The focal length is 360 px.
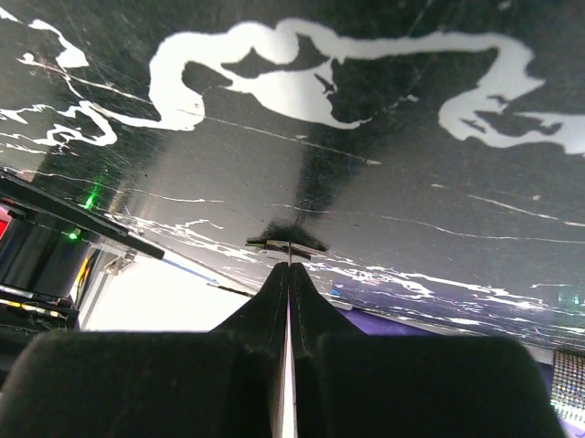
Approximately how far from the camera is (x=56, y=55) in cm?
6.8

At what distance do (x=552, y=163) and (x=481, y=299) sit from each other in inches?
4.50

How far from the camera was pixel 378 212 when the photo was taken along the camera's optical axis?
96 millimetres

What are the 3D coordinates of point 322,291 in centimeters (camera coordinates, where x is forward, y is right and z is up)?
(27.7, 2.3, -5.3)

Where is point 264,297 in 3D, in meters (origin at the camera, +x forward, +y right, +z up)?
(0.101, -0.008, -0.021)

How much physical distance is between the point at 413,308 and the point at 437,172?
179 mm

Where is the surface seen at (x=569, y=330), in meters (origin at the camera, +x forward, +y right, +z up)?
(0.162, 0.126, -0.049)

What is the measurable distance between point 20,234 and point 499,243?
0.32 meters

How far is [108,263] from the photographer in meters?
0.63

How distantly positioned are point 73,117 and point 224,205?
0.06m

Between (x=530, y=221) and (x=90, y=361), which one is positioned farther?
(x=530, y=221)

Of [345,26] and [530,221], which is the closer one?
[345,26]

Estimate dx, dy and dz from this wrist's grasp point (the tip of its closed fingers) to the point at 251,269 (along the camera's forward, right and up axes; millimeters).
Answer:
(125, -30, -16)

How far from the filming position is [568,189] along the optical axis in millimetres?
61

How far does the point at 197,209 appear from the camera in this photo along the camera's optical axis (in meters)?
0.15

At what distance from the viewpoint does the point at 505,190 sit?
0.07 m

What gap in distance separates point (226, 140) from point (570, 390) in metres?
0.25

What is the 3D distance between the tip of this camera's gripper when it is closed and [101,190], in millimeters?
99

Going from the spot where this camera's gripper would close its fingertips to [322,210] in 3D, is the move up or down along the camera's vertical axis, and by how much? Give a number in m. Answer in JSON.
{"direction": "up", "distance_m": 0.023}

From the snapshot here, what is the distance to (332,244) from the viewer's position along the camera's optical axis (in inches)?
5.46

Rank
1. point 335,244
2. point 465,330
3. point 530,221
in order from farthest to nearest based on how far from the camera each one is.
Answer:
point 465,330
point 335,244
point 530,221

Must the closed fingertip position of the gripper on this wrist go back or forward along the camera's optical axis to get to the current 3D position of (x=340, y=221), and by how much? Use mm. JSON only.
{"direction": "back", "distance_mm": 38}

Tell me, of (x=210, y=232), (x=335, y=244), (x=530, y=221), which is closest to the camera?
(x=530, y=221)

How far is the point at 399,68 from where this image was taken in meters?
0.05

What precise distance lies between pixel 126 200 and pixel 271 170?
0.364ft

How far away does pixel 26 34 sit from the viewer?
0.06m

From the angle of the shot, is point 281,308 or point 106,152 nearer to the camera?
point 281,308
